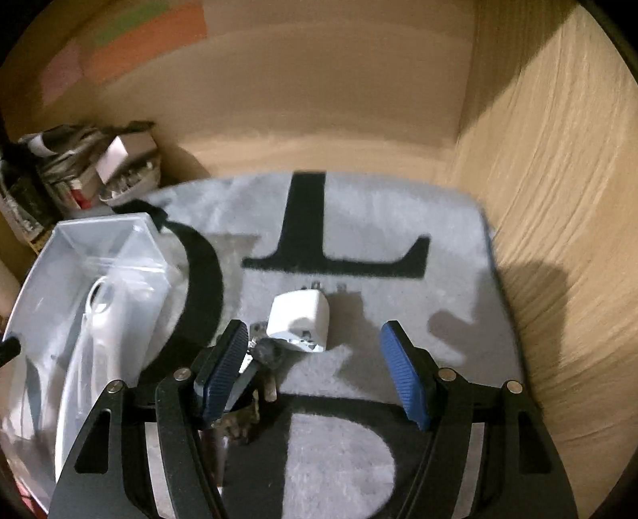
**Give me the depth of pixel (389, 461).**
~11.4 centimeters

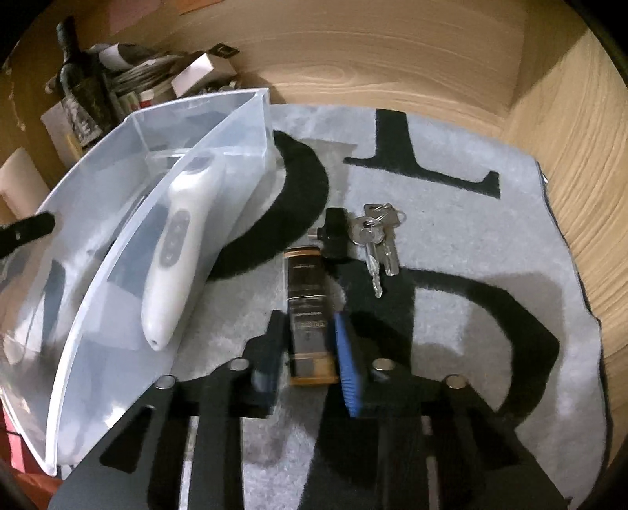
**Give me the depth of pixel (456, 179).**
~19.5 centimeters

